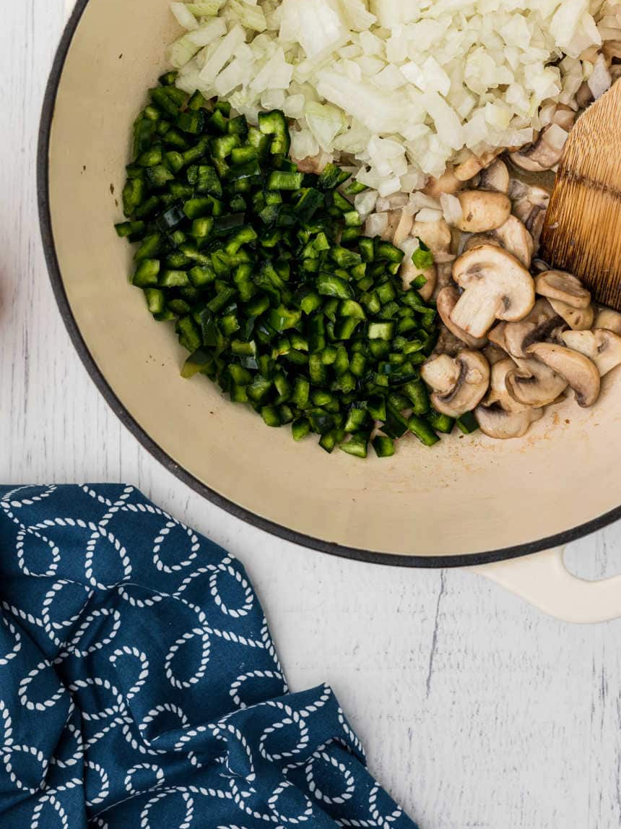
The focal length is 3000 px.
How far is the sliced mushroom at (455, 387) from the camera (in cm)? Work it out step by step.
Opposite edges: (458, 351), (458, 417)
True span ~ 2.9 cm
Apparent span = 417 - 351 = 66 px
Distance = focal length * true span / apparent span = 3000 * 2.9 / 66 = 131.8 cm
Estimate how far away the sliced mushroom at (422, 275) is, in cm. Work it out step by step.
Opposite edges: (404, 258), (430, 299)
True span ~ 2.1 cm
Apparent span = sqrt((430 - 404)**2 + (299 - 258)**2) = 49 px
Distance = focal length * true span / apparent span = 3000 * 2.1 / 49 = 128.6 cm
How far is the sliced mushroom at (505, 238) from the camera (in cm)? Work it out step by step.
Opposite edges: (467, 241), (531, 261)
True span ~ 3.0 cm
Apparent span = sqrt((531 - 467)**2 + (261 - 241)**2) = 67 px
Distance = focal length * true span / apparent span = 3000 * 3.0 / 67 = 134.3 cm
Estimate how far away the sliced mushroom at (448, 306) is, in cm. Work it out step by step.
Opposite edges: (442, 288), (475, 349)
True span ~ 3.1 cm
Apparent span = sqrt((475 - 442)**2 + (349 - 288)**2) = 69 px
Distance = focal length * true span / apparent span = 3000 * 3.1 / 69 = 134.8 cm
